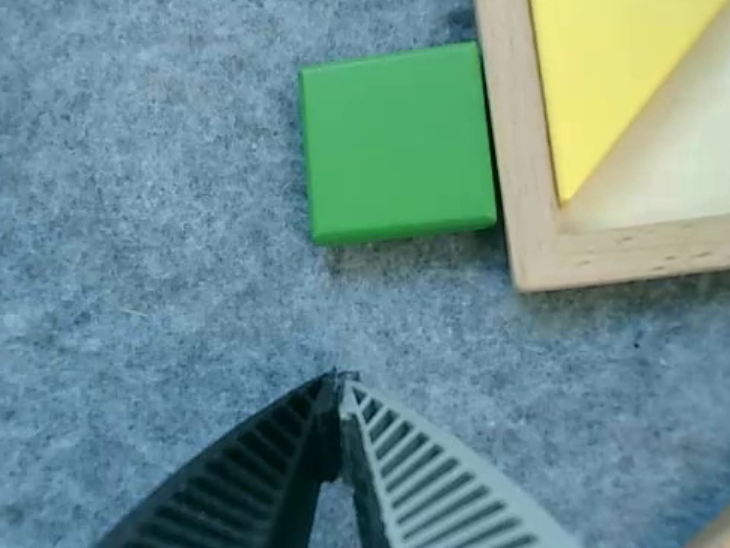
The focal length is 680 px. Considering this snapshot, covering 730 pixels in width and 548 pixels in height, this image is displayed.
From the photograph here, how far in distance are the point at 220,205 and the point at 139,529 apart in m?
0.07

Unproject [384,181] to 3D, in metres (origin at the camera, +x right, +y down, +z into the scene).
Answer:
(0.004, -0.017, 0.123)

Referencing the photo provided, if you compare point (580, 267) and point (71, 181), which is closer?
point (580, 267)

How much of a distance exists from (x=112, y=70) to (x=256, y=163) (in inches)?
1.47

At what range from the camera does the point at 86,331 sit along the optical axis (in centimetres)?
13.8

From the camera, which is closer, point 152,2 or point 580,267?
point 580,267

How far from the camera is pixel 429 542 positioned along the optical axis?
3.25 inches

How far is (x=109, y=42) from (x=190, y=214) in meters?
0.04

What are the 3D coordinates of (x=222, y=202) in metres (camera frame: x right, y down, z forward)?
(-0.029, -0.014, 0.137)

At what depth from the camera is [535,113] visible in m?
0.12

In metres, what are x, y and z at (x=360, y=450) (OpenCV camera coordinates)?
(-0.001, 0.027, 0.104)

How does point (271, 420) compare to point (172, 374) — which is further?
point (172, 374)

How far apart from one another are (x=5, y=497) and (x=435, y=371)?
9.0 cm

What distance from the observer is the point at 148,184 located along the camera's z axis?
0.14m

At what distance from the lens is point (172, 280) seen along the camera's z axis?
137 millimetres

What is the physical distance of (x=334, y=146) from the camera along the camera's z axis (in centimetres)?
12.5

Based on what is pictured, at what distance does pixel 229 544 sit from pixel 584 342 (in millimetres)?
73

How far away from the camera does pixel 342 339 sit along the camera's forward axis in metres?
0.13

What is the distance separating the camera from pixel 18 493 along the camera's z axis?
13.6cm

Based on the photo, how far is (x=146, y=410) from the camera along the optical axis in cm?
13.5
